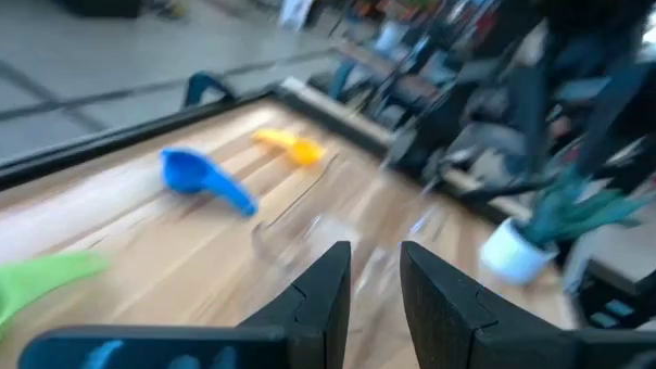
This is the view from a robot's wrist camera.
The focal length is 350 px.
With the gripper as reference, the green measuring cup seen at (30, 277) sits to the left.
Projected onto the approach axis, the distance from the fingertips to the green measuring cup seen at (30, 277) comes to 5.2 in.
